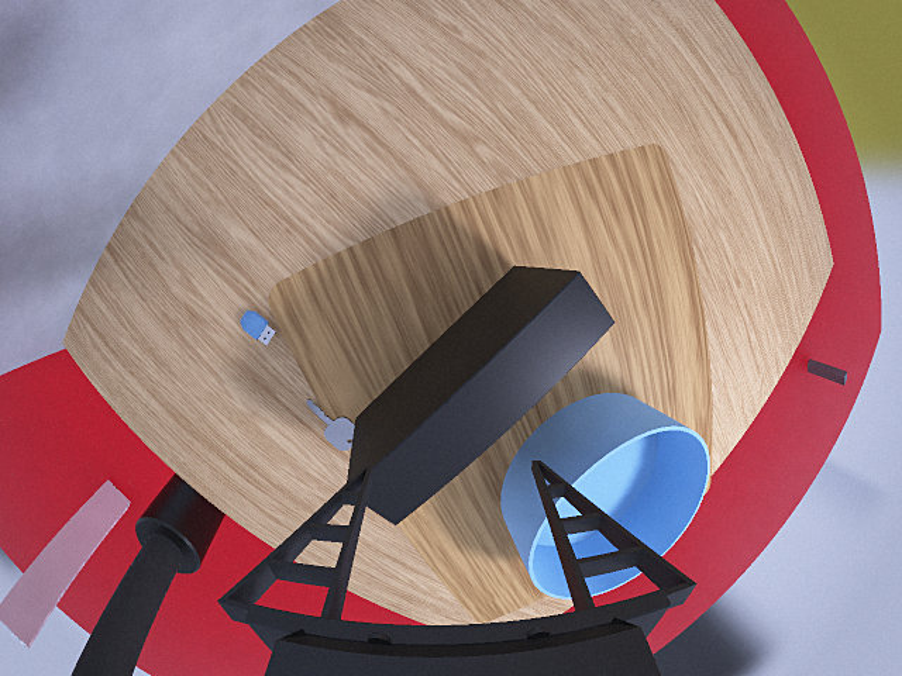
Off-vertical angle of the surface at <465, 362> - 0°
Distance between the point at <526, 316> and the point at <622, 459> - 10 inches
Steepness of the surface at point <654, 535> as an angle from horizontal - 89°
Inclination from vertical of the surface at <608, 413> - 1°
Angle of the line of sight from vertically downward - 16°
